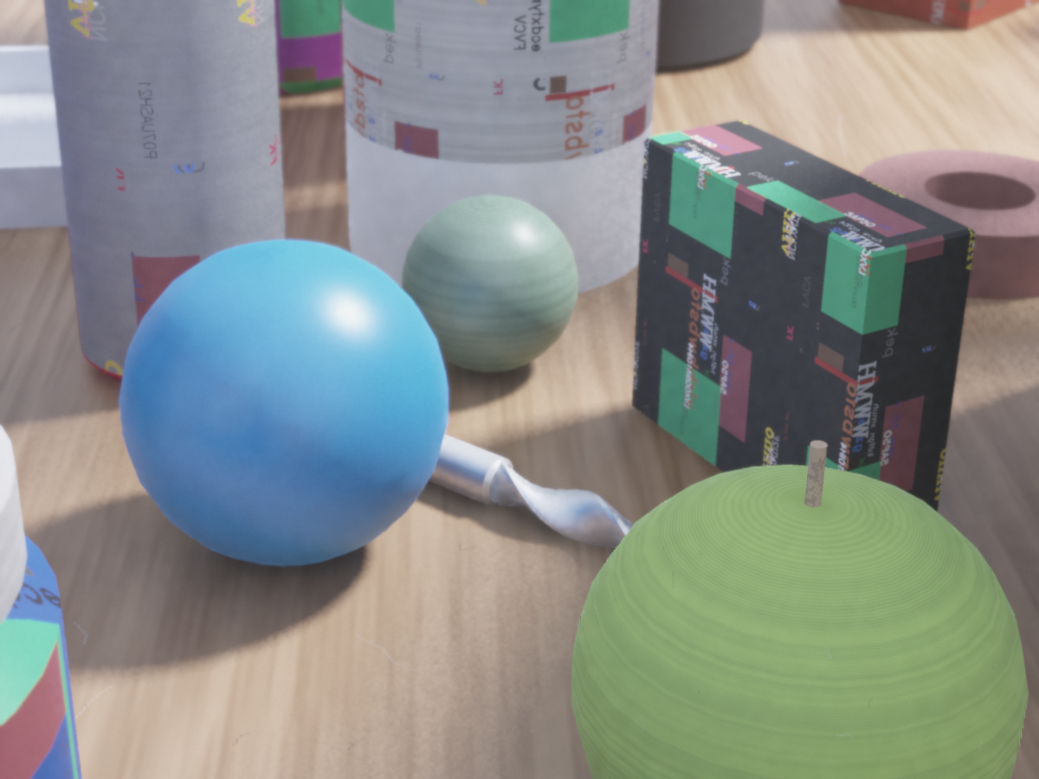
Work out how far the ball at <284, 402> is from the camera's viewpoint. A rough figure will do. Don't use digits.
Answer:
three hundred thirty-nine millimetres
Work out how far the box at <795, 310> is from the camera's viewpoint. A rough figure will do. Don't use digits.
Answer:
three hundred seventy-seven millimetres
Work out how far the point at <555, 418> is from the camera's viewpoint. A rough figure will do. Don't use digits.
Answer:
four hundred thirty-eight millimetres
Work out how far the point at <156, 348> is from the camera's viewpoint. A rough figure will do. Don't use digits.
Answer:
three hundred forty-nine millimetres
